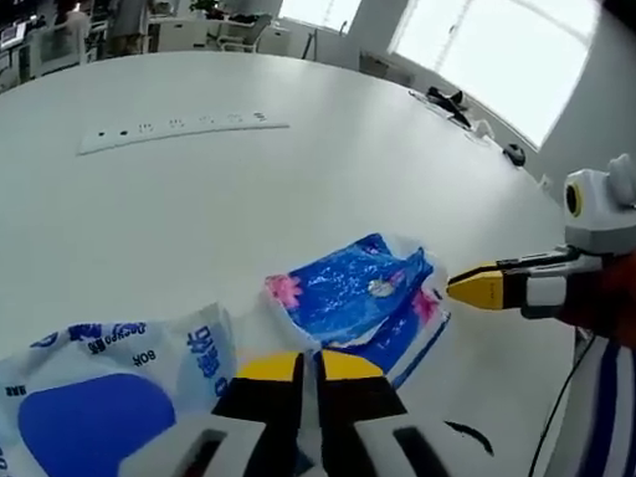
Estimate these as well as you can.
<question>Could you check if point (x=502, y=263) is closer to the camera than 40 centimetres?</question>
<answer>Yes</answer>
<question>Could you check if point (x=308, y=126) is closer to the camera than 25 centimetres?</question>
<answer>No</answer>
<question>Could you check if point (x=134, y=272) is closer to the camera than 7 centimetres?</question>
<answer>No</answer>
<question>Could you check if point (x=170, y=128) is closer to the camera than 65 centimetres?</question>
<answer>Yes</answer>
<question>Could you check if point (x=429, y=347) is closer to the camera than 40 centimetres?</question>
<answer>Yes</answer>
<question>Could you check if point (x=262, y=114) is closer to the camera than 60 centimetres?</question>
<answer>Yes</answer>
